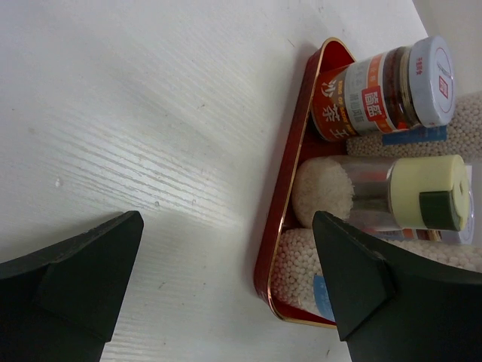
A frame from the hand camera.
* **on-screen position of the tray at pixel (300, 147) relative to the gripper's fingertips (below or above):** Above
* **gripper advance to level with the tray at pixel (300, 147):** 3.1 inches
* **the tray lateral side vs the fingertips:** Right
